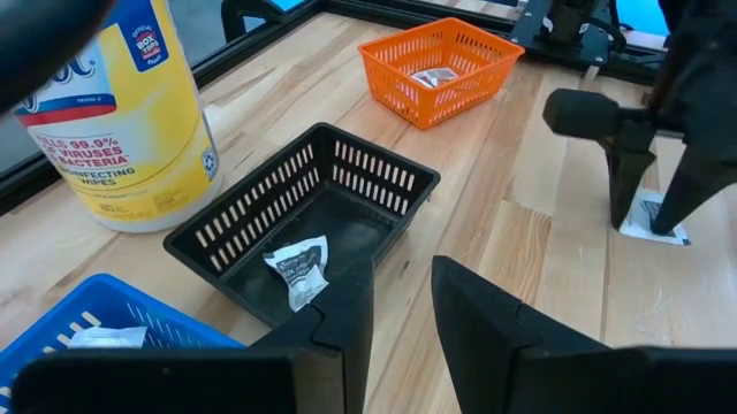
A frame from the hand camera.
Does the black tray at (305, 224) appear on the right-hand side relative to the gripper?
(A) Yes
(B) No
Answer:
(B)
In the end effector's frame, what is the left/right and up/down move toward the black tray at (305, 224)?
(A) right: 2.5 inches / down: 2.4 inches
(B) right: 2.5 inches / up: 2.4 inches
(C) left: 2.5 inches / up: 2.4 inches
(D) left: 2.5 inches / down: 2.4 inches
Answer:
(D)
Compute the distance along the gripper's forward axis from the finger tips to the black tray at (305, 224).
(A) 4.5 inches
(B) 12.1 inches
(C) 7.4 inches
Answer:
(C)
